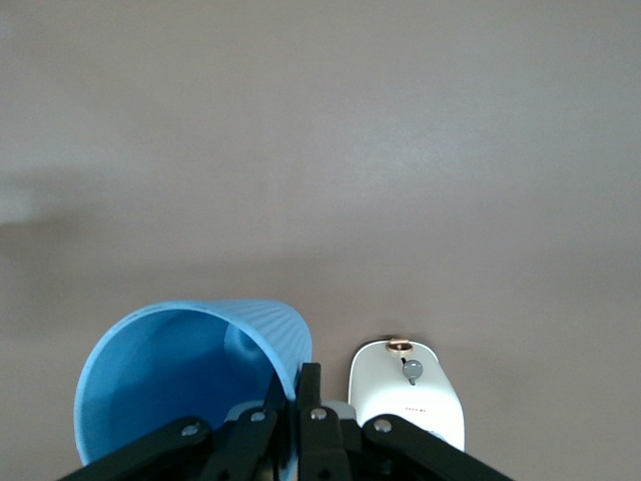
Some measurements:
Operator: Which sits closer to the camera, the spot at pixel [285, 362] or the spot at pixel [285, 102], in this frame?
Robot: the spot at pixel [285, 362]
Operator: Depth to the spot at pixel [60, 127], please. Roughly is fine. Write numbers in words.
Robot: fifty-nine centimetres
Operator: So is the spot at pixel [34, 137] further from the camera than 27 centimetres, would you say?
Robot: yes
